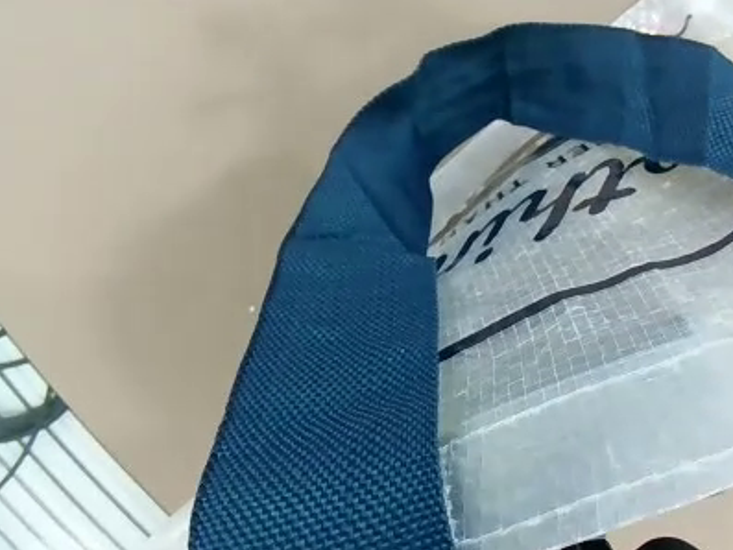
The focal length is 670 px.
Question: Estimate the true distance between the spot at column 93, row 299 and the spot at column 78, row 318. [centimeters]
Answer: 1.4 centimeters

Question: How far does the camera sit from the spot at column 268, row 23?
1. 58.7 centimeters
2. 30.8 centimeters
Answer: 2

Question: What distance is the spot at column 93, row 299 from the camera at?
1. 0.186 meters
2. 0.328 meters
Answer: 2

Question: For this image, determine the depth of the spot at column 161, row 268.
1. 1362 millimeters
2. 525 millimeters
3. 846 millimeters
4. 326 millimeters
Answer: 4

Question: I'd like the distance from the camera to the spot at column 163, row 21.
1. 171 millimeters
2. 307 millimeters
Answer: 2

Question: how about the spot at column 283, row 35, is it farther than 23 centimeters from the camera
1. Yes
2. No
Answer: 1

